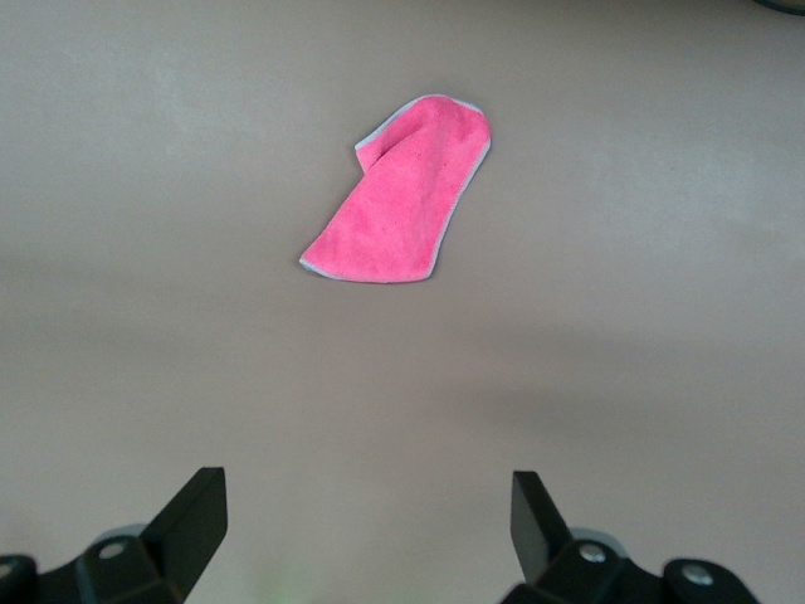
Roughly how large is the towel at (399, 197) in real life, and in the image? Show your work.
Actual size ≈ 22.6 cm
Endpoints: (358, 281), (449, 97)
Size in pixels = √((449 - 358)² + (281 - 97)²) = 205 px
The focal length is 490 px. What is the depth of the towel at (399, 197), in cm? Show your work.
Distance from the camera = focal length × actual size / size in pixels = 490 × 22.6 / 205 = 54.0 cm
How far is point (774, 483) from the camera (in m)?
0.65
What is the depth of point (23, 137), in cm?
52.9
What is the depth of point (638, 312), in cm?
59.1
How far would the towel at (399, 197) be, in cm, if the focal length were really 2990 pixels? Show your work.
Distance from the camera = focal length × actual size / size in pixels = 2990 × 22.6 / 205 = 329.6 cm
